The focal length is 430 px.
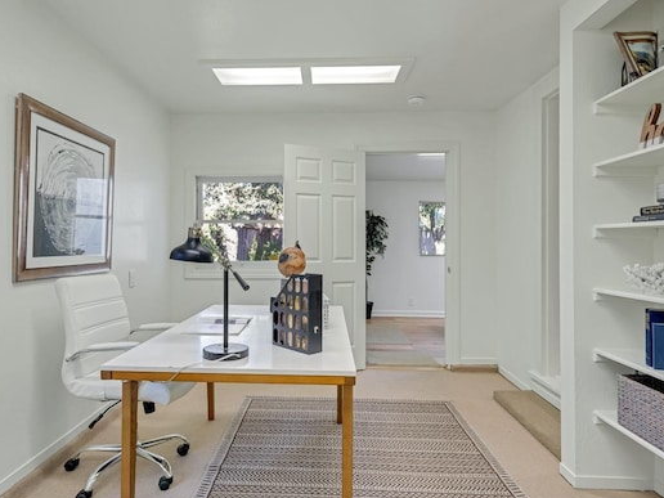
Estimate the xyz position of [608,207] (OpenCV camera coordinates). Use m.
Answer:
(1.29, -0.19, 2.11)

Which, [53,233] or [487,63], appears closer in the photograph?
[53,233]

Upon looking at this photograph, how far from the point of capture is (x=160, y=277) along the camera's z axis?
12.2 ft

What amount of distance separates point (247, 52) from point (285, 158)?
108 centimetres

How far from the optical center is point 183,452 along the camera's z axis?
227 cm

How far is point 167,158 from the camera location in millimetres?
3919

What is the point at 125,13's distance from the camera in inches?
87.3

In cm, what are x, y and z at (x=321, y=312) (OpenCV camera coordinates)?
(-5, 25, 171)

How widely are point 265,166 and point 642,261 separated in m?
2.91

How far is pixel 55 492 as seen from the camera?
191 cm

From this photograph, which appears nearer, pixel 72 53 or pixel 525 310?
pixel 72 53

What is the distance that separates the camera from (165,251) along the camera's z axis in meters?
3.86

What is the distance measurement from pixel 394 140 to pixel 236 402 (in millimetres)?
2622

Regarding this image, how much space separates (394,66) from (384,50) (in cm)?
34

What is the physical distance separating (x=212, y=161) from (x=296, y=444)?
264cm

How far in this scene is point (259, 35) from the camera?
2491 millimetres

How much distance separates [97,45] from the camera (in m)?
2.56

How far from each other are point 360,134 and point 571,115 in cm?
214

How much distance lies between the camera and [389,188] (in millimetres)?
7164

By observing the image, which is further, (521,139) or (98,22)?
(521,139)

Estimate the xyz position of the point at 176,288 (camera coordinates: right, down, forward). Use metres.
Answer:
(-1.47, 0.37, 3.99)

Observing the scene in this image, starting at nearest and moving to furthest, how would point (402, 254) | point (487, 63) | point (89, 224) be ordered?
point (89, 224), point (487, 63), point (402, 254)

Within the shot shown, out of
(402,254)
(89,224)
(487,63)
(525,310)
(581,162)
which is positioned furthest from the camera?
(402,254)
